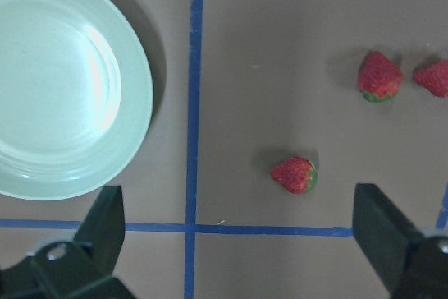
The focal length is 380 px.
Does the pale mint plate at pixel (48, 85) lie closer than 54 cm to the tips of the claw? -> yes
